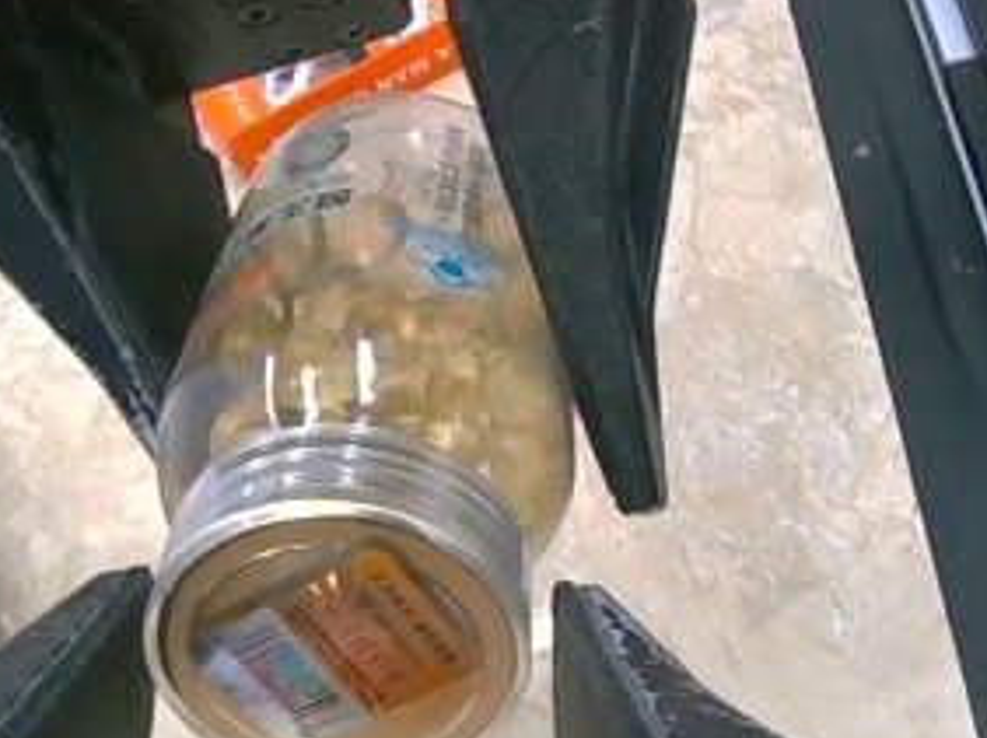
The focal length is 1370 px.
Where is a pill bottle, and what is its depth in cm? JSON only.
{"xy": [362, 435], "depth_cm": 14.1}
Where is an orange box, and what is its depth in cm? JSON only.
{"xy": [246, 113], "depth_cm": 47.2}
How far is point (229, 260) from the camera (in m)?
0.177
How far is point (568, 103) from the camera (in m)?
0.151
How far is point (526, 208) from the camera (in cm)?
15.8
